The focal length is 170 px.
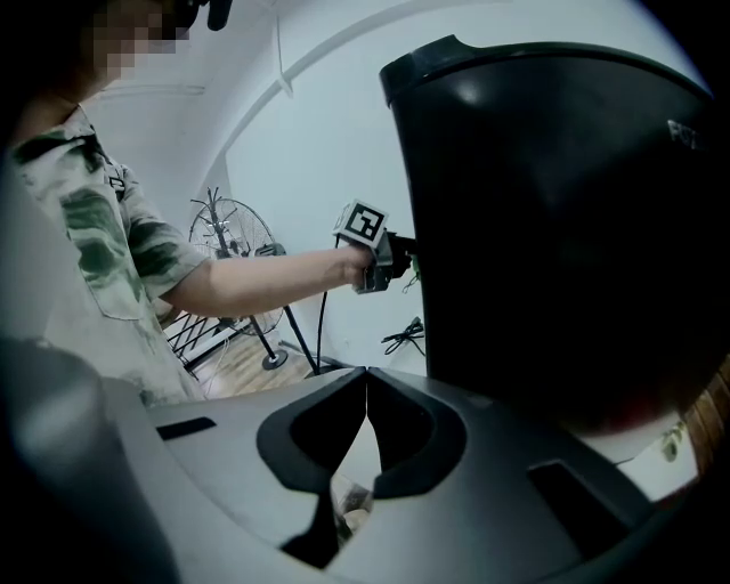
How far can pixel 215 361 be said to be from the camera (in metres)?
1.706

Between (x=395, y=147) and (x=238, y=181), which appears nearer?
(x=395, y=147)

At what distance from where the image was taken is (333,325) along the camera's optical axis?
1.176 meters

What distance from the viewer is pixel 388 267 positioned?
0.308 meters

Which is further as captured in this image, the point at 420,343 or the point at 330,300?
the point at 330,300

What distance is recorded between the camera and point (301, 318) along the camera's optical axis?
1.384m

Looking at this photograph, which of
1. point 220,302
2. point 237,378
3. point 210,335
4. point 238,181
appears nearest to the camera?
point 220,302

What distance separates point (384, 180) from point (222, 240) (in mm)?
1404

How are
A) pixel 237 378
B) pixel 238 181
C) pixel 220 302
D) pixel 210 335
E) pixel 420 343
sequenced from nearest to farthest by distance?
pixel 220 302 → pixel 420 343 → pixel 238 181 → pixel 237 378 → pixel 210 335

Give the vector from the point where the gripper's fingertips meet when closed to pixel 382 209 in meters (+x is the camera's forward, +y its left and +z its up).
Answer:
(0.575, -0.065, 0.382)

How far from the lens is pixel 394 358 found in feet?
1.577

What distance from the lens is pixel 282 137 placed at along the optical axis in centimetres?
75.2

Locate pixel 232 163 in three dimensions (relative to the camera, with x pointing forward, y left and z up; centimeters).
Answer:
(107.0, 119.2, 108.5)

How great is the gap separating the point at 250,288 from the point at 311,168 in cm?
79.6

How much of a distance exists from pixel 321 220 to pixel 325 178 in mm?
215

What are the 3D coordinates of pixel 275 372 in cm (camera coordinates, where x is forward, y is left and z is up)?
(146.5, 91.0, -82.5)

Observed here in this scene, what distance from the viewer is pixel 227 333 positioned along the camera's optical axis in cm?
217.2

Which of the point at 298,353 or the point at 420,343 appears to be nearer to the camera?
the point at 420,343

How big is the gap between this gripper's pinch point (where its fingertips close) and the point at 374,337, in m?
0.941

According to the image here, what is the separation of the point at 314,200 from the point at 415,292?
27.37 inches

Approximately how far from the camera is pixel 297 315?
4.596 feet

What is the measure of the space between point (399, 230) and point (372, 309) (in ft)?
1.455

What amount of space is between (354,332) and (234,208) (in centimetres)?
147.3

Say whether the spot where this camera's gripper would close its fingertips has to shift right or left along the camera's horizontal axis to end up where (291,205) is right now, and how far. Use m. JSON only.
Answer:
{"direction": "left", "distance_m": 0.452}

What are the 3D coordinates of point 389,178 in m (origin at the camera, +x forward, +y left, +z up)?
(0.614, -0.082, 0.434)

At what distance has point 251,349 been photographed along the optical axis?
1870 mm

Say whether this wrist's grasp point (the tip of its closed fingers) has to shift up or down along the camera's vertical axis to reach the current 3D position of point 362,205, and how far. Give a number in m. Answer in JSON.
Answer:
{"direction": "up", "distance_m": 0.186}
